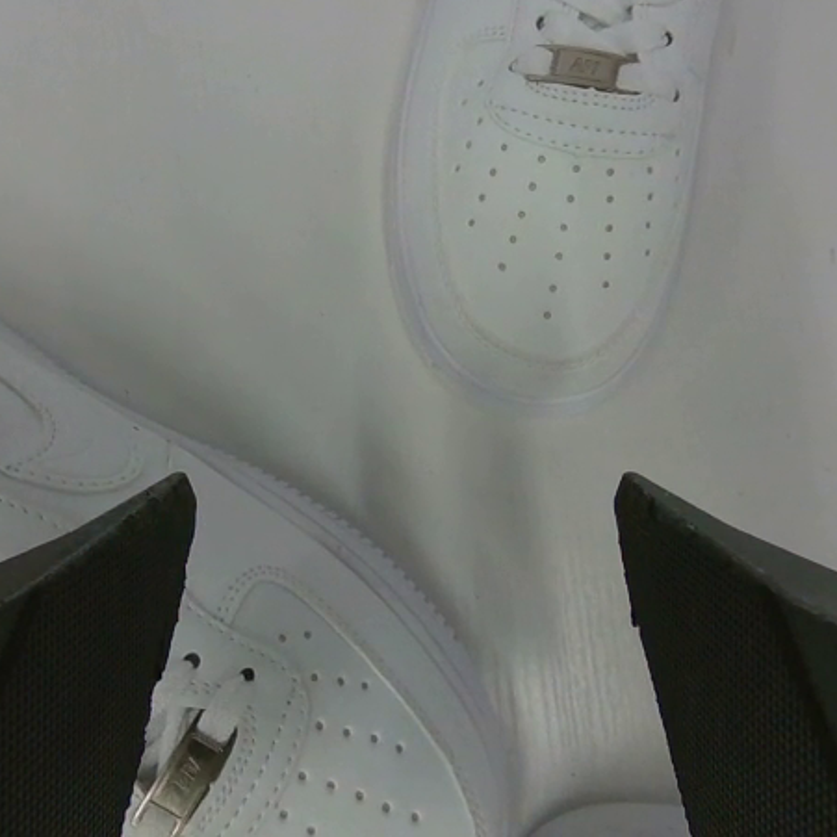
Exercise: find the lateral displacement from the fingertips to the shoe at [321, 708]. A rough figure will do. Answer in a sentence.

The left/right gap between the gripper fingers and the shoe at [321, 708] measures 2 cm to the left.

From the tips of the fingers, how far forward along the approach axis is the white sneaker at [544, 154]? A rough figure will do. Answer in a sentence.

To be level with the white sneaker at [544, 154], the gripper must still advance 9 cm.

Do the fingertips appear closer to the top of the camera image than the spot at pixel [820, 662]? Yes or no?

Yes.

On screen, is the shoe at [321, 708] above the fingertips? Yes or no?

No.

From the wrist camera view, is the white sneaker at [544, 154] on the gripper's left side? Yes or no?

No

